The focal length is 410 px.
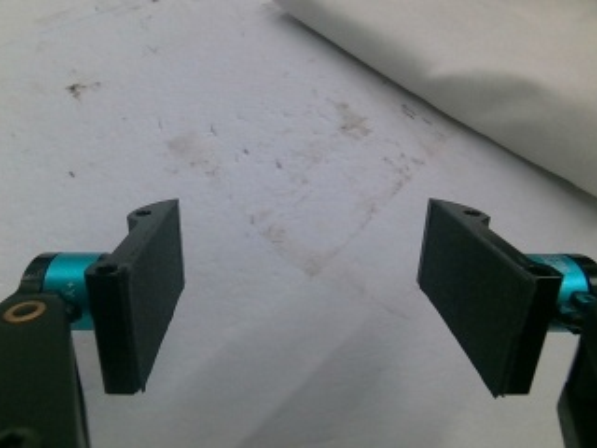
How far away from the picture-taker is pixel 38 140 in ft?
0.46

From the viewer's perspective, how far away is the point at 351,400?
0.382 feet

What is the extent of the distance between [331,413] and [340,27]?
0.578 ft

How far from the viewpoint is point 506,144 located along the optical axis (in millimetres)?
192

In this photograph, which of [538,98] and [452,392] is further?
[538,98]

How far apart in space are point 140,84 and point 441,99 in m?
0.14

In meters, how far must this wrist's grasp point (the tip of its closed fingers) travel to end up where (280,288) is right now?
0.02

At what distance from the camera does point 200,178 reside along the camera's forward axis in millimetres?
148

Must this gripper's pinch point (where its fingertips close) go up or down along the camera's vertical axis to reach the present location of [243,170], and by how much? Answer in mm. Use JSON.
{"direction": "up", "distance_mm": 28}

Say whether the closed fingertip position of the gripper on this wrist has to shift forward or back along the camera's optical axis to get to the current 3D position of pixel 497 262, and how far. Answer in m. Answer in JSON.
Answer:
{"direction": "back", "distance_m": 0.034}

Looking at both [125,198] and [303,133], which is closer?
[125,198]

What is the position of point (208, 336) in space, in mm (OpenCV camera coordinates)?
(-27, 33, 117)

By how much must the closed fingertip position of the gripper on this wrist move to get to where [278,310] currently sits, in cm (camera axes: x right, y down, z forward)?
(-0.7, 2.0, 1.3)

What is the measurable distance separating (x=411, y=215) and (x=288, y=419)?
0.291 ft

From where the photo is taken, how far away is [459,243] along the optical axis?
3.62 inches

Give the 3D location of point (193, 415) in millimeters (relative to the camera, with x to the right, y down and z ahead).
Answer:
(-28, 51, 105)

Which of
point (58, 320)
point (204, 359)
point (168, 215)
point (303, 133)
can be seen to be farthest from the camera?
point (303, 133)

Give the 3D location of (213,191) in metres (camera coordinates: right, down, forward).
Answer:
(-0.031, -0.012, 0.146)

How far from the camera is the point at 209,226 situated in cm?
13.7

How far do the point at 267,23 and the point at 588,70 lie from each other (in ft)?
0.49

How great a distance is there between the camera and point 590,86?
0.592 ft

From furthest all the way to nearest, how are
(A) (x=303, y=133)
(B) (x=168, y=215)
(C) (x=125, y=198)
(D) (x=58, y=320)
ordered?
(A) (x=303, y=133), (C) (x=125, y=198), (B) (x=168, y=215), (D) (x=58, y=320)

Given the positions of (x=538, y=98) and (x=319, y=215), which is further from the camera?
(x=538, y=98)

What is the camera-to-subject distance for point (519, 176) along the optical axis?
187 mm

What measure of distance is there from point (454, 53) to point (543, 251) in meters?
0.10

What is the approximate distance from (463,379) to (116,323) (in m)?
0.11

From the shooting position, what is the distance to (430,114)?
0.647 feet
